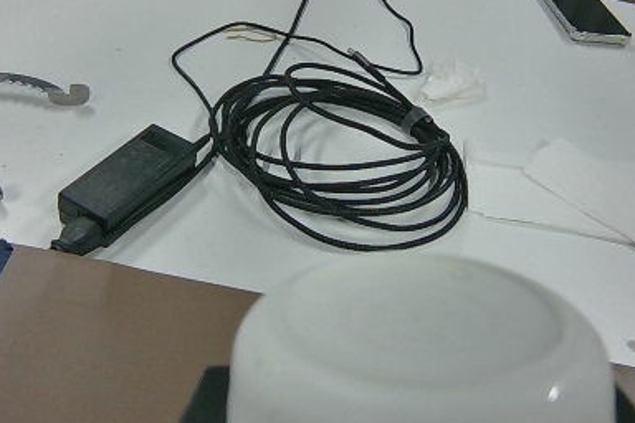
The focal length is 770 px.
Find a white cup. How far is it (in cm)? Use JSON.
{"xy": [412, 387], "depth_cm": 10.5}
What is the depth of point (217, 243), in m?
0.572
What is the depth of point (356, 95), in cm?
73.6
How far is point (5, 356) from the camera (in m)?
0.384
